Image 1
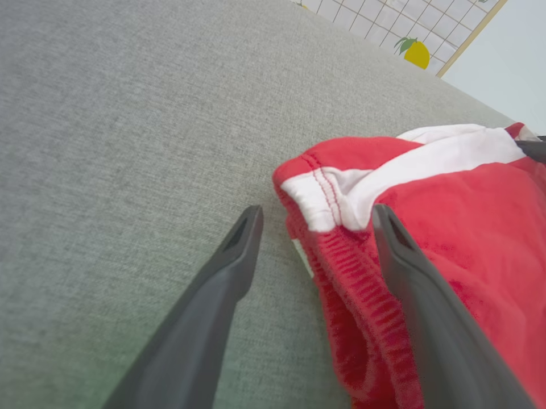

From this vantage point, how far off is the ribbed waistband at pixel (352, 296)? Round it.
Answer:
0.10m
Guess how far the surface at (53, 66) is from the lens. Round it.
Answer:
0.14m
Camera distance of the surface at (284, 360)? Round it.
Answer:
0.11m
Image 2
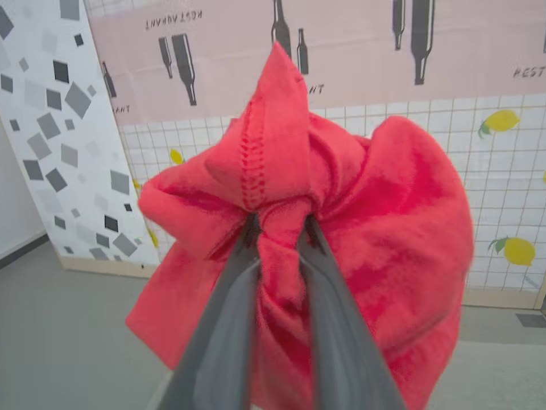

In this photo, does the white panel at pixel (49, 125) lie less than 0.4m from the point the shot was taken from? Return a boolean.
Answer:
false
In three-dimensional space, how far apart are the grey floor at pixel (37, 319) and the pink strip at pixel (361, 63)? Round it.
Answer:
1.35m
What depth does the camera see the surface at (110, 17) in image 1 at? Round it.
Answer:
0.16m
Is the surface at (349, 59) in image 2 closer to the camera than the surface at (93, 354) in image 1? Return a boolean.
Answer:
false
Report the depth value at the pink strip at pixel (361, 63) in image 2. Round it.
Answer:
0.64m
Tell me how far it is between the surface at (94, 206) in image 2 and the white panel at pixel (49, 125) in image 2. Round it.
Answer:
0.31m
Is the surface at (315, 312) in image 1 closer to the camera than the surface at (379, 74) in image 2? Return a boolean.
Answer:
true
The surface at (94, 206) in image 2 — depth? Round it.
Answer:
1.01m
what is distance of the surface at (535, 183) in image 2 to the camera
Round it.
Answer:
0.66m
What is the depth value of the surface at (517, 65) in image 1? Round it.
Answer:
0.77m
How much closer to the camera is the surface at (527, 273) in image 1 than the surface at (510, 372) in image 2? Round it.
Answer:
0.15m
